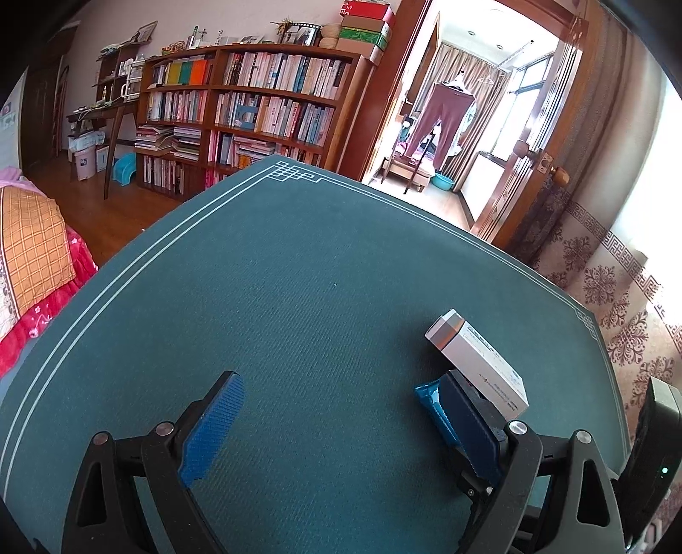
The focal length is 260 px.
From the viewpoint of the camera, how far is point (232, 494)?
0.105 m

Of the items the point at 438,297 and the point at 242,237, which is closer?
the point at 242,237

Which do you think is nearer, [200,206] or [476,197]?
[200,206]

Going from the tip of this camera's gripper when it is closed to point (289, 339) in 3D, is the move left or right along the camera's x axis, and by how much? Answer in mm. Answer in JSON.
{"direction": "left", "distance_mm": 38}

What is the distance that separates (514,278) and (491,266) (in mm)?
53

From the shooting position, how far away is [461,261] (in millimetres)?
332

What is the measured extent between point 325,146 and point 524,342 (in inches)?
45.38

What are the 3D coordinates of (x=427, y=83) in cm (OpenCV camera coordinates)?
(121.6, -310.1, 266.3)

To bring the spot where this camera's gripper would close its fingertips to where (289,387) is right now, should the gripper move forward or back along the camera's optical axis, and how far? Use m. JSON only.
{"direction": "forward", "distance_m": 0.030}

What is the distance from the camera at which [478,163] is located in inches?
131.27

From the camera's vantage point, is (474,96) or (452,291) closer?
(452,291)

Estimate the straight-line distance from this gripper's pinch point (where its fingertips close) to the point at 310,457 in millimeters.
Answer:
61

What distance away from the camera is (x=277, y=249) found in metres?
0.245

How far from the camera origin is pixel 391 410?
168mm

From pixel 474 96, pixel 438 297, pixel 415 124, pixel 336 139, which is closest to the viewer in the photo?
pixel 438 297

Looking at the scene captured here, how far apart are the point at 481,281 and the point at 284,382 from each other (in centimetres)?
28.3

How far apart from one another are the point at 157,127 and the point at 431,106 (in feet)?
7.615

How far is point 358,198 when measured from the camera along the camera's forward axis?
0.365 metres

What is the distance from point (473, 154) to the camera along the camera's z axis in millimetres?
3423

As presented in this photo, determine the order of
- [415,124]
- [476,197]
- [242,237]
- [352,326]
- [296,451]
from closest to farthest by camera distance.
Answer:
[296,451], [352,326], [242,237], [415,124], [476,197]

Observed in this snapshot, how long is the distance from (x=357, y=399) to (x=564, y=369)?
0.983ft

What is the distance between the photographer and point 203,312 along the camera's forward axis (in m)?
0.177

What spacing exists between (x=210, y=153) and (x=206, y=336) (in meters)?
1.573

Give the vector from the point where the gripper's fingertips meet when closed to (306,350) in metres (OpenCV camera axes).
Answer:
(-0.025, 0.002, 0.051)

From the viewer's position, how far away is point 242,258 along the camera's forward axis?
0.224m

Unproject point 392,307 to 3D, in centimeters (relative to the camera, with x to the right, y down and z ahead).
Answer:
(4.5, 0.8, 23.5)

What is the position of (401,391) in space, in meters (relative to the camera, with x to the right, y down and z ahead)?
(0.043, 0.067, 0.180)
